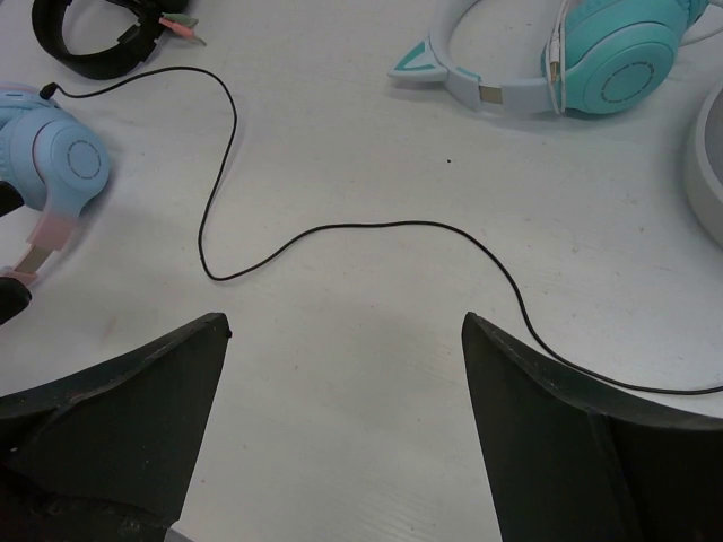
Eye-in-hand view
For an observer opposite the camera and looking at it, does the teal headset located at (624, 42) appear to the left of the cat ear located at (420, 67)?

yes

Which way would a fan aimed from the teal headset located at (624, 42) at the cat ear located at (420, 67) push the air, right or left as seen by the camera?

left

